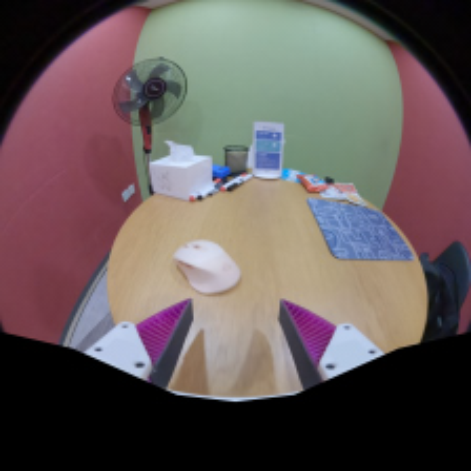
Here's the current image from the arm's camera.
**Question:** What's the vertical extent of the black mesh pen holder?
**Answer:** about 9.9 cm

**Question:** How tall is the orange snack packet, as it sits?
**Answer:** about 3.4 cm

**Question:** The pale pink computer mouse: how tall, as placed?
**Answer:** about 4.2 cm

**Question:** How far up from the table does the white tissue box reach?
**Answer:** about 9.4 cm

